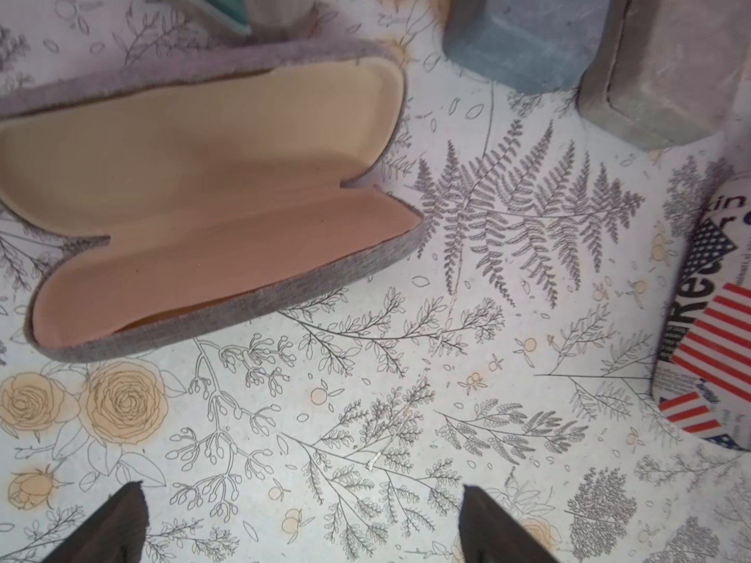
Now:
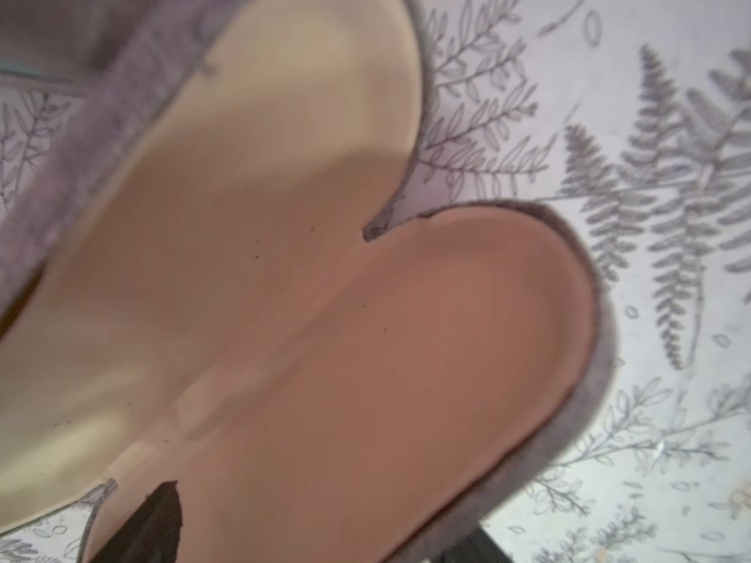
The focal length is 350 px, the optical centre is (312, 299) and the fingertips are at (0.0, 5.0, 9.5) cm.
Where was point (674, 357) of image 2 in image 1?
[449, 287]
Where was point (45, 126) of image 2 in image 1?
[177, 34]
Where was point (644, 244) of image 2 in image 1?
[442, 224]
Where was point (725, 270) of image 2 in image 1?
[470, 249]
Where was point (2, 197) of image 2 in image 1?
[127, 54]
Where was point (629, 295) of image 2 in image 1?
[434, 247]
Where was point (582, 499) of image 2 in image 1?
[402, 365]
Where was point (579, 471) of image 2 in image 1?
[403, 345]
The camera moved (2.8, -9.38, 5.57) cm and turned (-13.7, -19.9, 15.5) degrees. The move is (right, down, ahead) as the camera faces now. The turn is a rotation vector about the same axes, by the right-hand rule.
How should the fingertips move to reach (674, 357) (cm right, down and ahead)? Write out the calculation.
Same point in image 1: (449, 287)
Lens distortion: small
Corrected for the turn = (449, 287) rotated by (13.7, 19.9, -15.5) degrees = (608, 119)
Parallax in y = 119 - 357 = -238 px
Pixels from centre = 119 - 299 = -180 px
Depth = (focal length * move down - pixels from centre * move ahead) / parallax = (350 * (-9.38) - (-180) * 5.57) / (-238) = (-3283 - (-1002.6)) / (-238) = -2280.4 / (-238) = 9.6 cm
Right of the camera = (x - centre x) * depth / focal length = (674 - 312) * 9.6 / 350 = 9.9 cm
Down from the camera = (y - centre y) * depth / focal length = (357 - 299) * 9.6 / 350 = 1.6 cm
Offset = (right, down, depth) - fingertips = (9.9, 1.6, 9.6) - (0.0, 5.0, 9.5) = (9.9, -3.4, 0.1) cm
Between the fingers? no
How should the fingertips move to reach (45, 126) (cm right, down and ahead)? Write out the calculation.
Same point in image 1: (177, 34)
Lens distortion: small, but non-square pixels can throw off triangulation
Depth ~ 9.1 cm
Right of the camera ~ -7.0 cm
Down from the camera ~ -4.3 cm
Offset = (right, down, depth) - fingertips = (-7.0, -4.3, 9.1) - (0.0, 5.0, 9.5) = (-7.0, -9.3, -0.4) cm
Between the fingers? no
